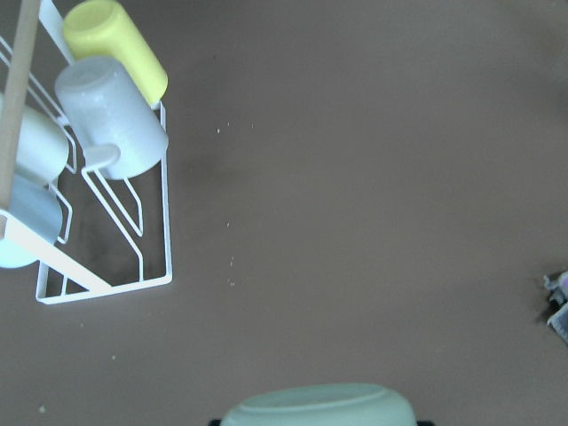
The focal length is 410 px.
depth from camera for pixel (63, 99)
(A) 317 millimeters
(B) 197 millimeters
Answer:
A
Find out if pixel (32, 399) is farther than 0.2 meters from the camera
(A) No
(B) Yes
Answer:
B
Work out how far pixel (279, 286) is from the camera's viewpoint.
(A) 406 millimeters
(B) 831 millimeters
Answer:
A
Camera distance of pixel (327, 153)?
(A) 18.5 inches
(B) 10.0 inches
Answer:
A
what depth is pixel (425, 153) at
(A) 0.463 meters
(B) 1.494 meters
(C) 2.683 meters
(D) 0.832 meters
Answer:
A
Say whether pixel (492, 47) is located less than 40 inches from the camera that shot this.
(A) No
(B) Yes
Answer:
B
